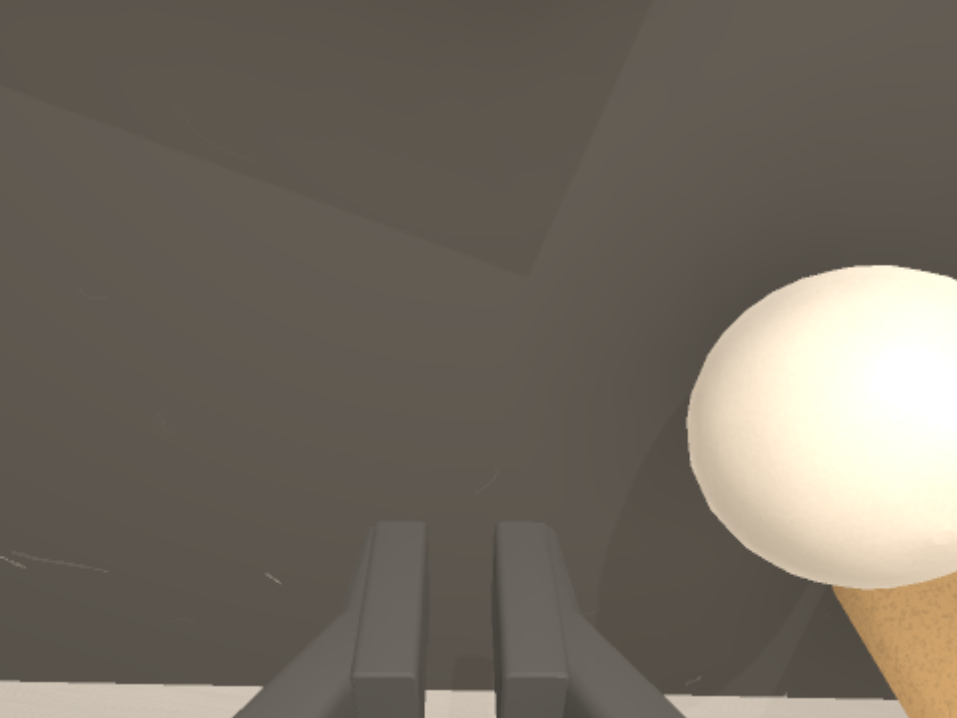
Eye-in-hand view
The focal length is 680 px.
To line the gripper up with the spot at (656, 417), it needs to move 2 inches to the right.
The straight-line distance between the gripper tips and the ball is 3 inches.
